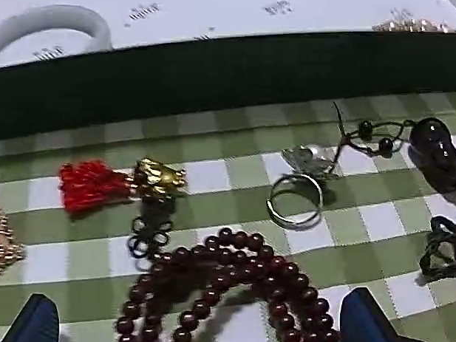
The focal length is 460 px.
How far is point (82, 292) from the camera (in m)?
0.14
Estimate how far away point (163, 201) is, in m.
0.15
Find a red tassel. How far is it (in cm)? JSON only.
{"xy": [89, 186], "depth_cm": 15.1}
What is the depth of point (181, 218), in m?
0.15
